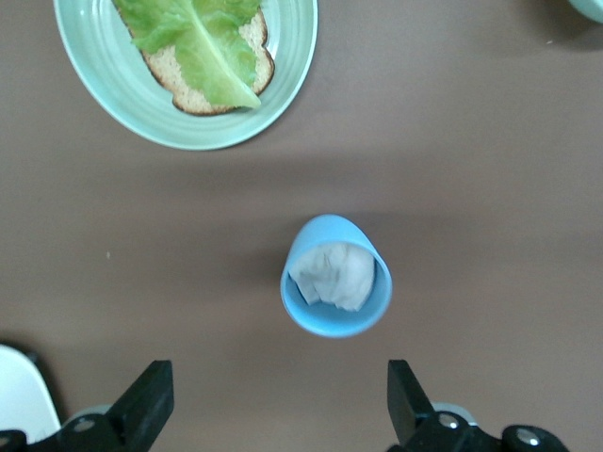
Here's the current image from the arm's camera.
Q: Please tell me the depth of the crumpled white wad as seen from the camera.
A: about 29.6 centimetres
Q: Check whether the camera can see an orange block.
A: no
